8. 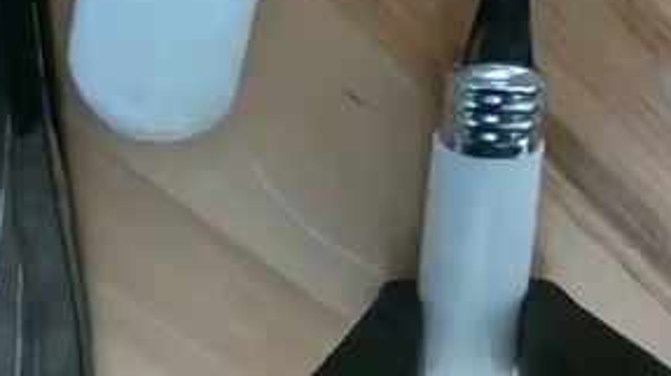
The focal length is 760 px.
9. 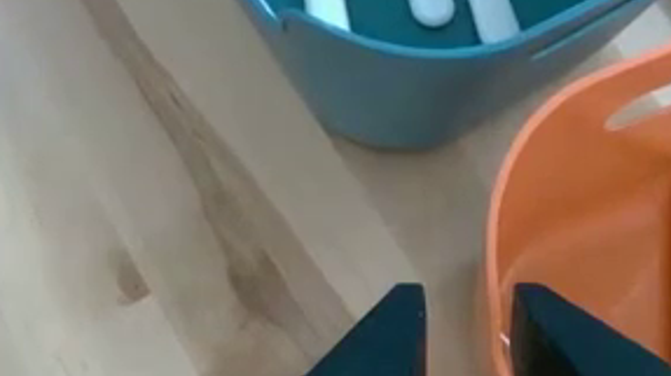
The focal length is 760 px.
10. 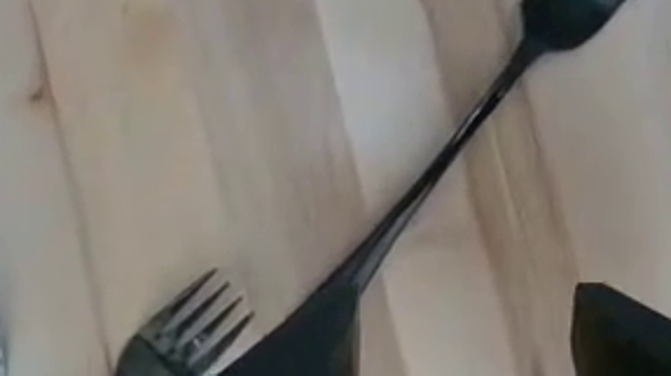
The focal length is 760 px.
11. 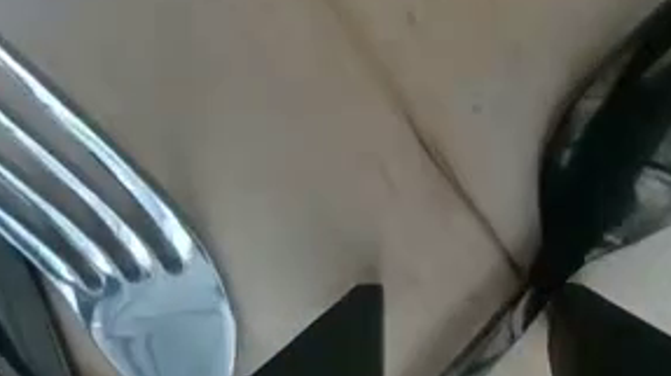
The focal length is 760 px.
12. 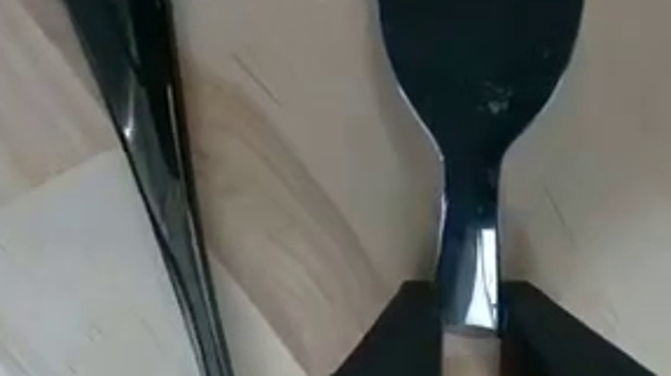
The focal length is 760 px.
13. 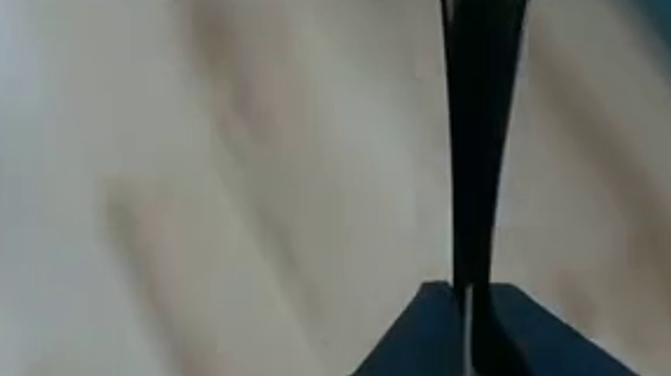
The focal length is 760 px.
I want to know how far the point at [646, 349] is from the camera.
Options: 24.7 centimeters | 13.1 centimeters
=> 24.7 centimeters
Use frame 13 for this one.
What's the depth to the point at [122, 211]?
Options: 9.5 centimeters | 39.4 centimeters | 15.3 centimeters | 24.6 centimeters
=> 24.6 centimeters
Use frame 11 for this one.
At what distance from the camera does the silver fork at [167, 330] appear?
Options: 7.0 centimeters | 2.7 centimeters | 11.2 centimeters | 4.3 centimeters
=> 11.2 centimeters
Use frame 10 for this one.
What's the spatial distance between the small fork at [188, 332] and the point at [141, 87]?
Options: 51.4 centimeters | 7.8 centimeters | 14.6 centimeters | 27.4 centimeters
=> 7.8 centimeters
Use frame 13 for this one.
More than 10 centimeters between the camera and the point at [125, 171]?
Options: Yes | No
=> Yes
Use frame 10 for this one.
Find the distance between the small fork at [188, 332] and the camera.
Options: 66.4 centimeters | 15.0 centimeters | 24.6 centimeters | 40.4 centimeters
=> 24.6 centimeters
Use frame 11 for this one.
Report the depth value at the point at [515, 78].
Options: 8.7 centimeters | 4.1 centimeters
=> 8.7 centimeters
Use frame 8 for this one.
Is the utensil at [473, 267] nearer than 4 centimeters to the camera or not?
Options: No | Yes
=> No
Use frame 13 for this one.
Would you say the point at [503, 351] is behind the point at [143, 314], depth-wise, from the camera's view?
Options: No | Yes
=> No
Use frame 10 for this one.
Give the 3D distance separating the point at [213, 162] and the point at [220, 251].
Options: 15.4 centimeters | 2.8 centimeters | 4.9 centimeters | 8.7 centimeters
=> 2.8 centimeters
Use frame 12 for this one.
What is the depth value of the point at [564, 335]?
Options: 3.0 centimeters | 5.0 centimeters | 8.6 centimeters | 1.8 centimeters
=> 8.6 centimeters
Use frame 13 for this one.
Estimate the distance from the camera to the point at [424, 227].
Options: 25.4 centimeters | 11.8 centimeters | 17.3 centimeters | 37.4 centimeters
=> 25.4 centimeters
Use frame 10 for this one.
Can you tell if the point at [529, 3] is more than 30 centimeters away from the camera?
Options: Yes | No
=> No
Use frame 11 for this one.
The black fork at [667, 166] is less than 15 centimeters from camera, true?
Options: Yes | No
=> Yes
